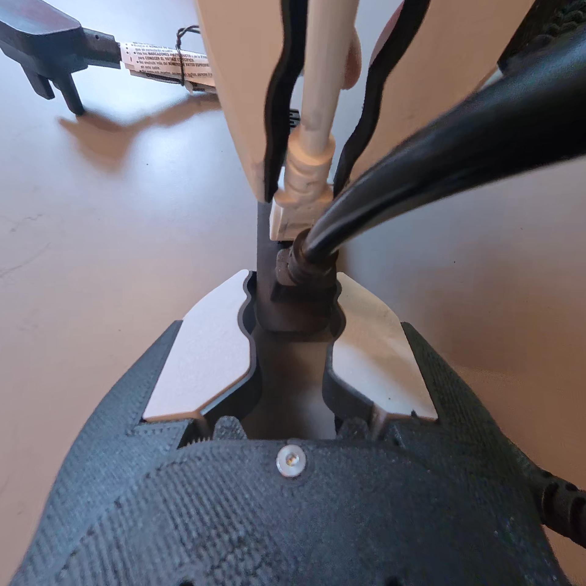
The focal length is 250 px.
### Please tell me whether point (564, 235) or point (93, 130) is farther from the camera. Reply in plain English.
Point (564, 235) is more distant.

### Calculate the distance from point (427, 220) to point (93, 130). Reply in plain English.
They're about 22.7 centimetres apart.

### Identify the one closer to the camera: point (237, 113) or point (32, 104). Reply in plain English.
Point (237, 113) is nearer the lens.

### How far does point (224, 326) lie from the point of view of this shot? Reply in plain English.
About 9.0 centimetres.

### camera to point (427, 220) longer than camera to point (436, 117)? Yes or no?
Yes.

### how far point (564, 235) from point (224, 326)
Reply in plain English.
My estimate is 24.9 centimetres.

